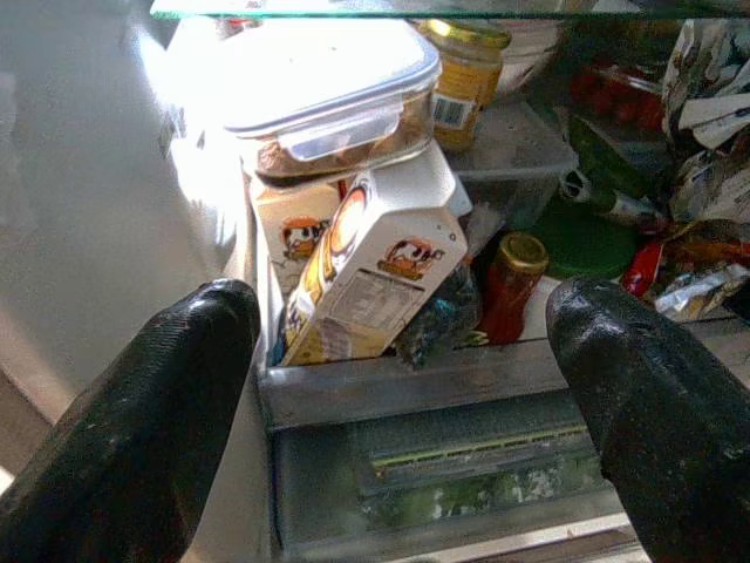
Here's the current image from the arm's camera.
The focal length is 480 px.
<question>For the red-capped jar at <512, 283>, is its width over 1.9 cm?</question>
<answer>Yes</answer>
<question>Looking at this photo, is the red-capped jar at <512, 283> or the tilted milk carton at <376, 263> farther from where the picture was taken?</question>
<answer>The red-capped jar</answer>
